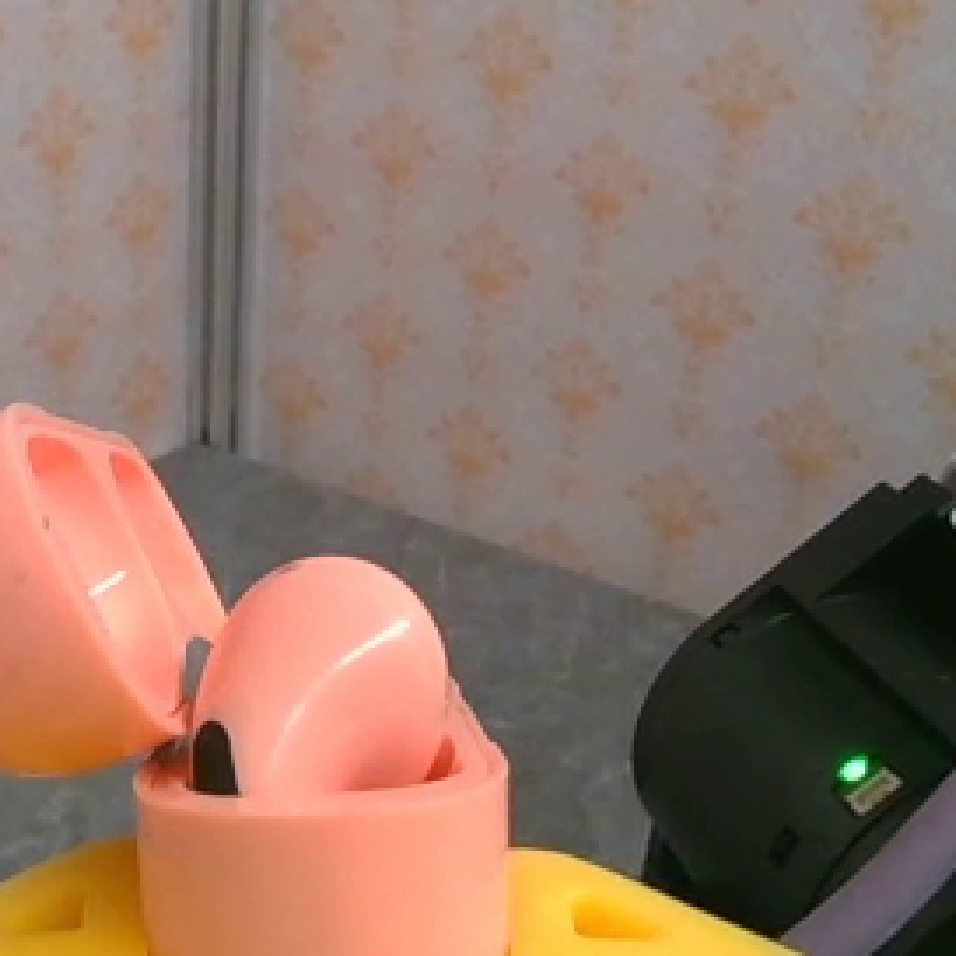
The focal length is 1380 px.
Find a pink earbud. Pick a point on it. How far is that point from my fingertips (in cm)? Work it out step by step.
Where the fingertips would meet: pixel (333, 929), depth ≈ 9.4 cm
Pink earbud: pixel (320, 698), depth ≈ 7.7 cm
Forward = object depth - fingertip depth = 7.7 - 9.4 = -1.7 cm
Right of the fingertips ≈ -0.1 cm
Down from the fingertips ≈ -1.9 cm
Distance = √(forward² + right² + down²) = √((-1.7)² + (-0.1)² + (-1.9)²) = 2.6 cm
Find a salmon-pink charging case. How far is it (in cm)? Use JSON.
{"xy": [327, 926], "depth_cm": 7.1}
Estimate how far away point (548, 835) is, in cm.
59.0
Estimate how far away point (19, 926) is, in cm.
8.1
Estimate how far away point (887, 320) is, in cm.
72.4
